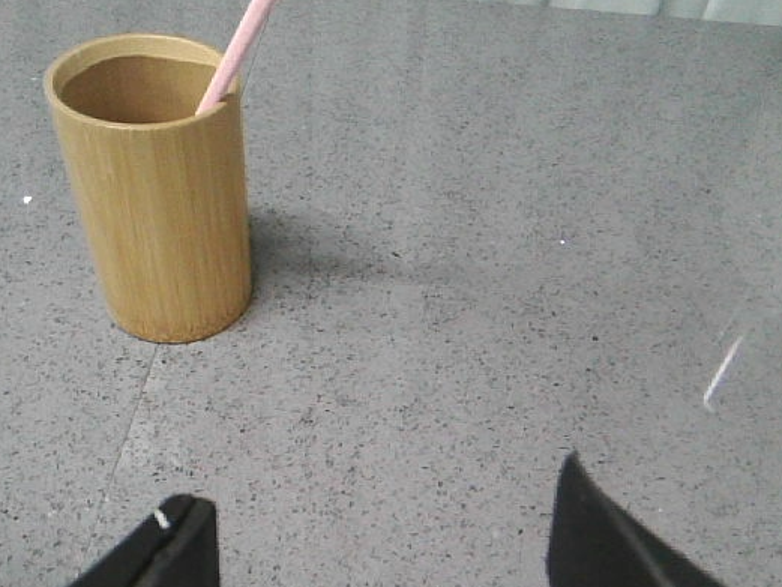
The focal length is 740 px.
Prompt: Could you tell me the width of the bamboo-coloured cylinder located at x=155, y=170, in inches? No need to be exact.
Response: Around 3 in.

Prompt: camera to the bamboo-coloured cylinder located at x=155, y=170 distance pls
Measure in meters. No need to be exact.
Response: Around 0.31 m.

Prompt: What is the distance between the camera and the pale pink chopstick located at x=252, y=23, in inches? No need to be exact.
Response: Around 11 in.

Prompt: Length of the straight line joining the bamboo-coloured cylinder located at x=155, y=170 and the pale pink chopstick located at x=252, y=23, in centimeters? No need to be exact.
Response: Around 7 cm.

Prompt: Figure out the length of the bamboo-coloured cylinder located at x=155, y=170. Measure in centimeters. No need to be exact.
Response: Around 15 cm.

